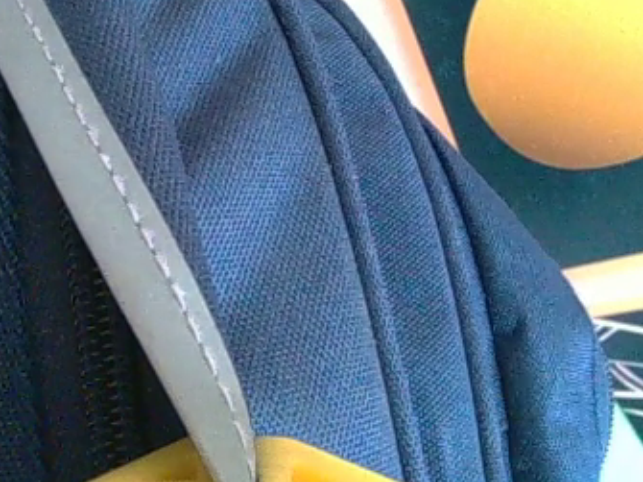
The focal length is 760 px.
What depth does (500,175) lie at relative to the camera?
0.624 m

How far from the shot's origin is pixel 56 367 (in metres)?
0.092

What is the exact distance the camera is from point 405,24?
0.623m

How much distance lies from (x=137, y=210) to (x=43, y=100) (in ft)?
0.053

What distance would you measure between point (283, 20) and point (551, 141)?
1.657ft

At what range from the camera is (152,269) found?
7.7 cm

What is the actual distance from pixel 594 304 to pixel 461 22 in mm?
242

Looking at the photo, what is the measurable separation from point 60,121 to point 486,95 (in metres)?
0.563

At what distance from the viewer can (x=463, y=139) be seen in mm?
629

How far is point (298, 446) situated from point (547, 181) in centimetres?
55.4

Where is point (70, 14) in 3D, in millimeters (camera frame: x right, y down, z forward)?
(-31, -28, 91)

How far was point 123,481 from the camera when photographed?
0.251 ft

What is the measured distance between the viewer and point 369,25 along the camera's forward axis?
636 millimetres

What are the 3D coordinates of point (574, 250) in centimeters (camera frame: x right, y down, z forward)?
(19.4, 0.7, 61.5)

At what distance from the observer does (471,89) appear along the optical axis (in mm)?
614

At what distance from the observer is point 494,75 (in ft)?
1.980

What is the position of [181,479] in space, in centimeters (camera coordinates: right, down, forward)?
(-1.4, 2.4, 7.8)
